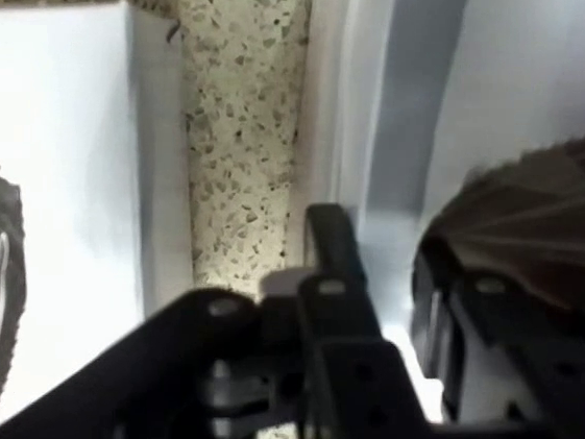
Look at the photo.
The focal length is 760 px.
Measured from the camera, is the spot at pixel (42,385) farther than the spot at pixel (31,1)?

No

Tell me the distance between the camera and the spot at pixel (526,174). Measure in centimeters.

16.2 centimetres

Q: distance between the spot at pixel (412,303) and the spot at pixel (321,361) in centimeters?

6.9 centimetres

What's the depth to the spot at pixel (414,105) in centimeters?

15.3 centimetres

